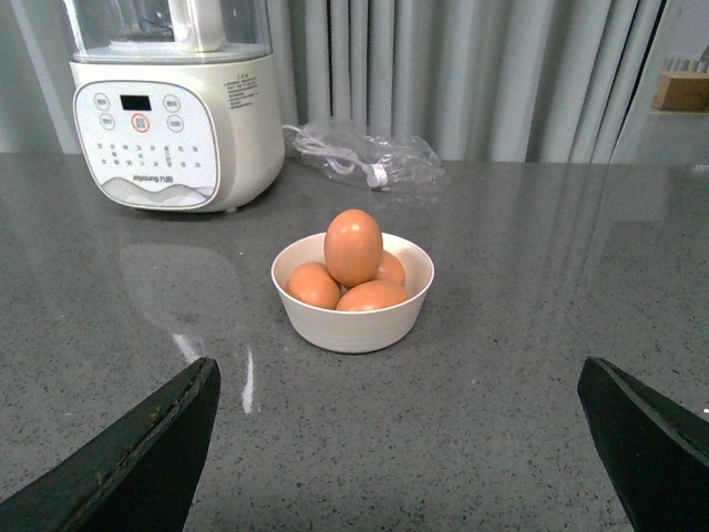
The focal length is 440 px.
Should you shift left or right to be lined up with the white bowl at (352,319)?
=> left
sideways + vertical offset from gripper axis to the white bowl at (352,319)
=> left by 1.0 cm; down by 10.1 cm
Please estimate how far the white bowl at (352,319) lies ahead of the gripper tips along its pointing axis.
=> 15.6 cm
